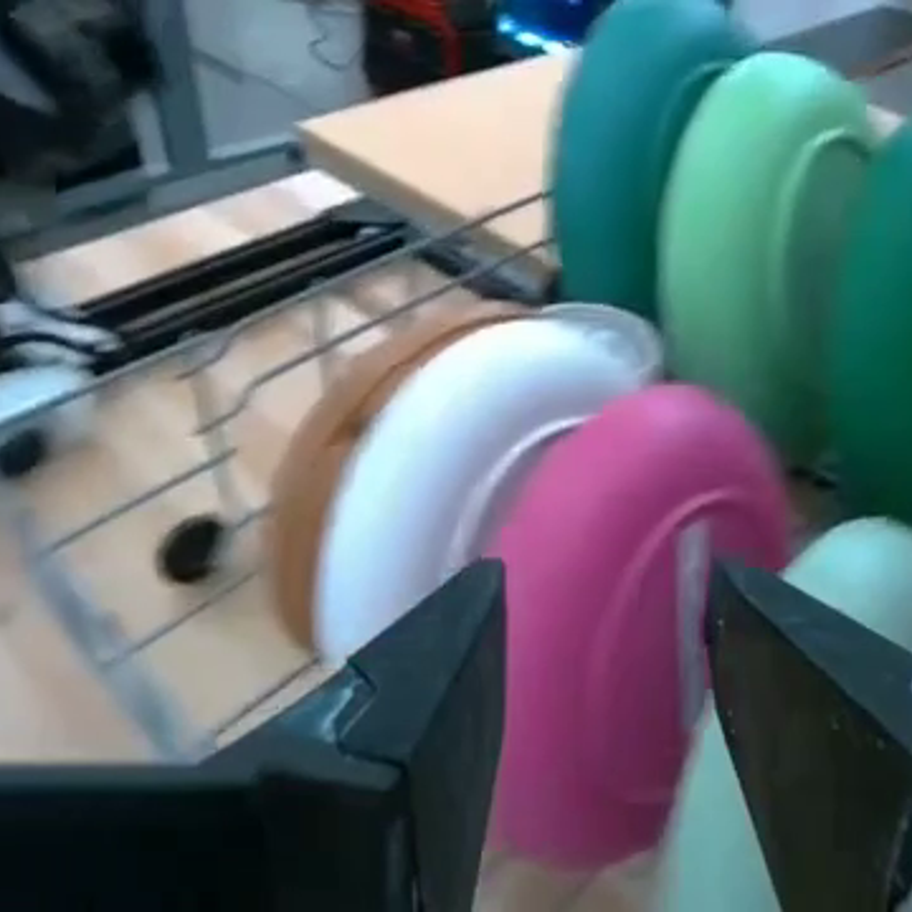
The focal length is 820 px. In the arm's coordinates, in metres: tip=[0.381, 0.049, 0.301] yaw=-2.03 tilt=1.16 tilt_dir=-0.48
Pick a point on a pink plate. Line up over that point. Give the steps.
Pink plate: pixel (619, 609)
Where the gripper would land: below the picture
Gap right in the picture ≈ 0.020 m
Gap up in the picture ≈ 0.090 m
Picture right, in the arm's axes = (cos(yaw), sin(yaw)) = (cos(-2.03), sin(-2.03)) = (-0.443, -0.896)
Picture up, in the arm's axes = (-sin(yaw), cos(yaw)) = (0.896, -0.443)
Move = gap right · picture right + gap up · picture up = 0.020 · (-0.443, -0.896) + 0.090 · (0.896, -0.443) = (0.072, -0.058) m
Goal = tip + move = (0.381, 0.049) + (0.072, -0.058) = (0.453, -0.009) m
Length of the move = √(0.072² + (-0.058)²) = 0.092 m
Already lined up (within 0.02 m)? 0.092 ≥ 0.02, so no
